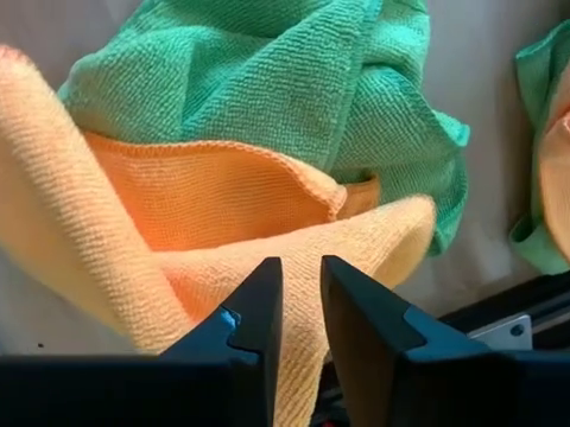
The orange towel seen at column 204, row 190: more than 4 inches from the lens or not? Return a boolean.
true
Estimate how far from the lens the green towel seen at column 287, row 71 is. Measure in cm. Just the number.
15.2
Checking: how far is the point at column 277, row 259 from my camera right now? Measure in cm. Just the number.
10.3
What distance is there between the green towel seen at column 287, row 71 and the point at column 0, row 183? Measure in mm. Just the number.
109
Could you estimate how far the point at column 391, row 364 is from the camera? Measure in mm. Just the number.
65
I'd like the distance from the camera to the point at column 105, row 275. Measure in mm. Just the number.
114
